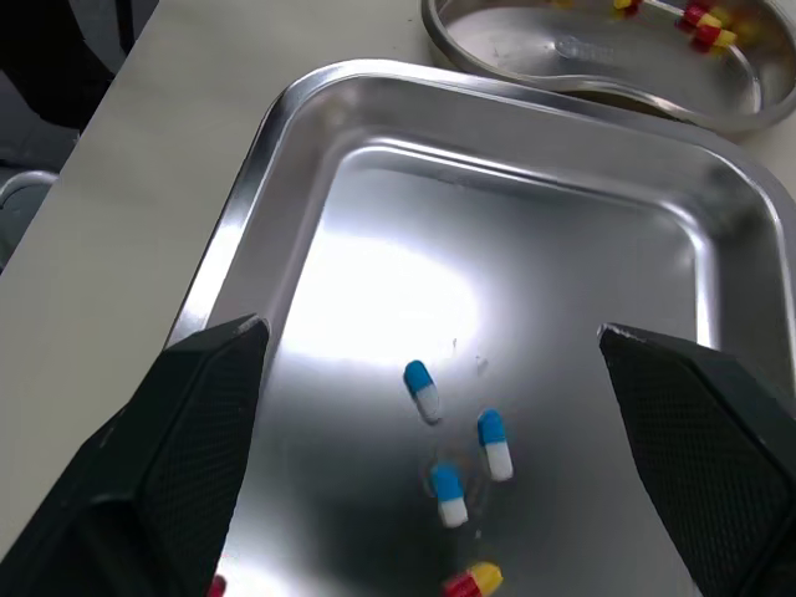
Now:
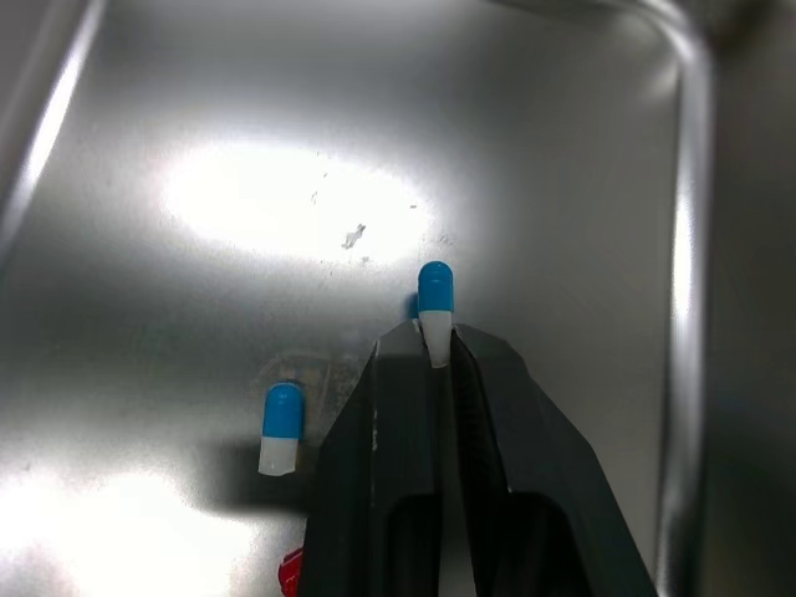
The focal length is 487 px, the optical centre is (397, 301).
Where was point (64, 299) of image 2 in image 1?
[303, 407]
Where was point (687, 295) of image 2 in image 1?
hidden
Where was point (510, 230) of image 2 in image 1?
[581, 369]
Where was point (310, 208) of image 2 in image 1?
[451, 352]
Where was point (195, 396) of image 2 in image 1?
[382, 474]
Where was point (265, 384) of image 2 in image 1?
[425, 468]
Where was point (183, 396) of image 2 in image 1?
[375, 473]
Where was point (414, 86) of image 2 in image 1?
[514, 272]
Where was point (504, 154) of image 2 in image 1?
[575, 317]
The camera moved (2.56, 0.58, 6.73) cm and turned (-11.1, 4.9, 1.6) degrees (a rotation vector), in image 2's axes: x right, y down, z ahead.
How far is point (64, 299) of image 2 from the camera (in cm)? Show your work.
In image 1: (303, 407)
Lens distortion: small
Without the rotation = (303, 407) rotated by (11.1, -4.9, -1.6) degrees = (263, 315)
Parallax in x = 263 − 64 = 199 px
Pixels from centre = 263 − 397 = -134 px
Depth = (focal length × move right − pixels from centre × move ahead) / parallax = (487 × 2.56 − (-134) × 6.73) / 199 = (1246.72 − (-901.82)) / 199 = 2148.54 / 199 = 10.8 cm
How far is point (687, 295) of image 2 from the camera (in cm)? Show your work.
In image 1: hidden, so can't triangulate
Estimated depth ≈ 12.3 cm
